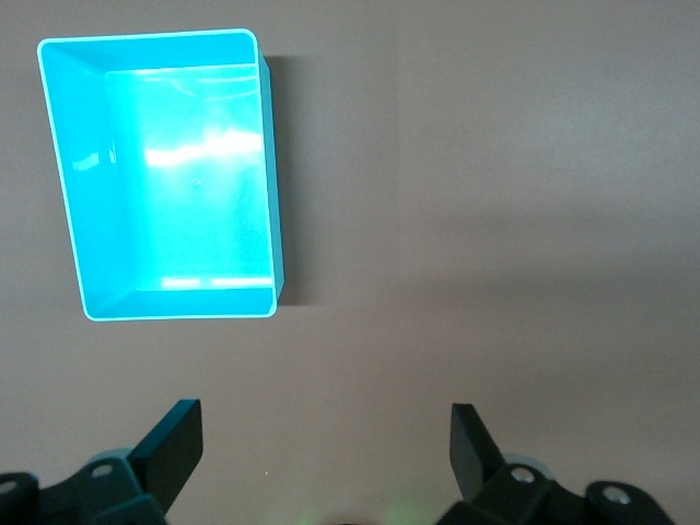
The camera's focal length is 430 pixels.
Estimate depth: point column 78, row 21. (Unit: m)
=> 0.54 m
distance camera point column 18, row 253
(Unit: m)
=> 0.61 m
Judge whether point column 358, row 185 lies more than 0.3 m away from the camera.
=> yes
